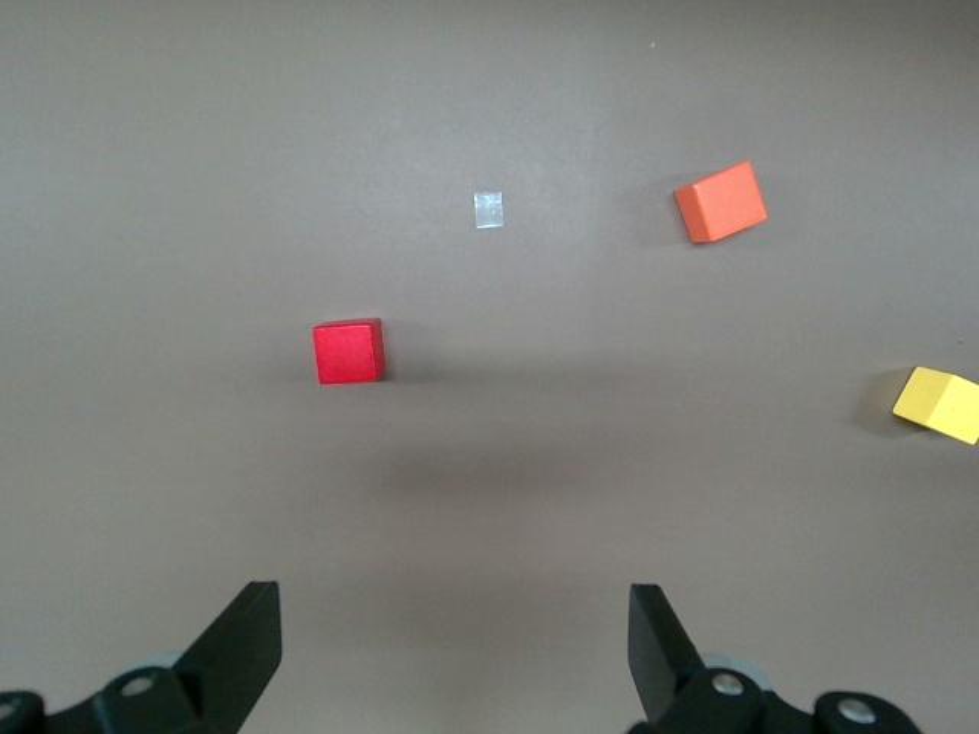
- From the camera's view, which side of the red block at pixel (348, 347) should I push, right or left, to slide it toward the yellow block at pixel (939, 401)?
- left
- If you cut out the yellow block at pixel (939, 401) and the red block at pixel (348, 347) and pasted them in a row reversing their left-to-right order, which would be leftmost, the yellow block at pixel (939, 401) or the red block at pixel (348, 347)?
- the yellow block
